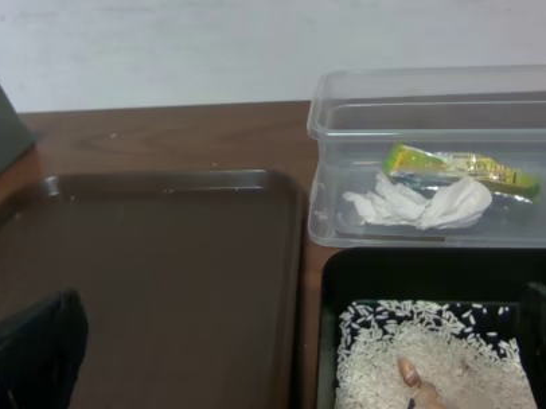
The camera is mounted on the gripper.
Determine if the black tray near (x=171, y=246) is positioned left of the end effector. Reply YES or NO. YES.
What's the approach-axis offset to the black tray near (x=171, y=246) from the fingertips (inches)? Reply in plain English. Ignoring sideways offset, the black tray near (x=171, y=246) is ahead of the fingertips along the gripper's pointing direction by 9.3 inches.
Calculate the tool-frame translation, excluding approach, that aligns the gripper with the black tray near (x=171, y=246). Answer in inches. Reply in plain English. The in-plane displacement from the gripper axis to the black tray near (x=171, y=246) amounts to 4.1 inches to the left and 5.8 inches down.
